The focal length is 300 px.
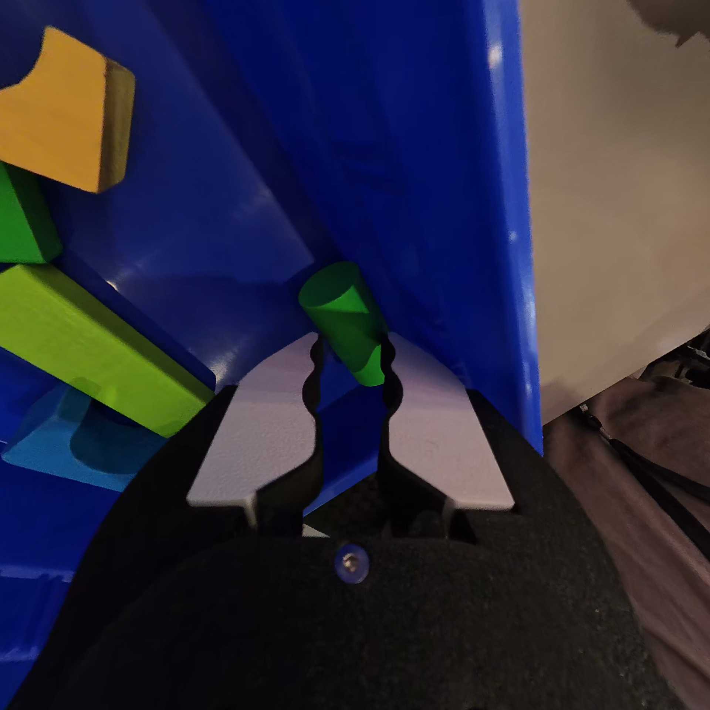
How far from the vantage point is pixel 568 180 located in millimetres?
165

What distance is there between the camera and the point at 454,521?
6.3cm

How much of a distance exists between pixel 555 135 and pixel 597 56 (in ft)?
0.097

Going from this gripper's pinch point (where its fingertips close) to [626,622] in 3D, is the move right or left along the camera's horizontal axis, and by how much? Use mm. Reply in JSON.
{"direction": "right", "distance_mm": 44}

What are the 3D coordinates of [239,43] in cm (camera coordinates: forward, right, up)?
(8.3, -3.2, 8.7)

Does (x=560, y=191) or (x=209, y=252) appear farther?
(x=560, y=191)

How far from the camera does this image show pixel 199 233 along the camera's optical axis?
12.0 cm

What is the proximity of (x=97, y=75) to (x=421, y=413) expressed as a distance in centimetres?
11.3

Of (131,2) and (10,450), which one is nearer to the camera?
(131,2)

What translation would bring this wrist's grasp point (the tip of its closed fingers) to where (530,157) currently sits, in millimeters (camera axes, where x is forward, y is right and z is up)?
(6, 89, 92)

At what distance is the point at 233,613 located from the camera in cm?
4.4

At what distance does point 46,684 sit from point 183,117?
13.8 centimetres

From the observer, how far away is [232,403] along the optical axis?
87mm

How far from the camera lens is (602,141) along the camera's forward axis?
158 millimetres

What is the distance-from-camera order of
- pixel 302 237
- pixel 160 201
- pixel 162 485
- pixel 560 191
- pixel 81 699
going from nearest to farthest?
1. pixel 81 699
2. pixel 162 485
3. pixel 160 201
4. pixel 302 237
5. pixel 560 191

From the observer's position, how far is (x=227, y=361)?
157 mm

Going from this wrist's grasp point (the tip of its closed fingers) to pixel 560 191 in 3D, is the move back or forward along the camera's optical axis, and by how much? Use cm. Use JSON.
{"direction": "forward", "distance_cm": 2.3}

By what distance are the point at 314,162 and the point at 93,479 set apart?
16.1 centimetres

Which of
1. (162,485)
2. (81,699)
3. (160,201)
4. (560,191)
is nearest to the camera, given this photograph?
(81,699)

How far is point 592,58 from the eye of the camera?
132 millimetres

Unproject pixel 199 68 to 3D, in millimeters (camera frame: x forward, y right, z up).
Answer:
(94, -49, 90)

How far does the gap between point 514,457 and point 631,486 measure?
0.352 metres

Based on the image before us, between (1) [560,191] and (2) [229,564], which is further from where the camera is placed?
(1) [560,191]

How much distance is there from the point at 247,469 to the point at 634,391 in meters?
0.485

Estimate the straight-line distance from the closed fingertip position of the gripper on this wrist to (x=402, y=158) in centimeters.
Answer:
9.4

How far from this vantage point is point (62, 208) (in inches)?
4.01

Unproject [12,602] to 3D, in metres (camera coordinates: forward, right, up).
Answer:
(0.119, -0.137, -0.099)
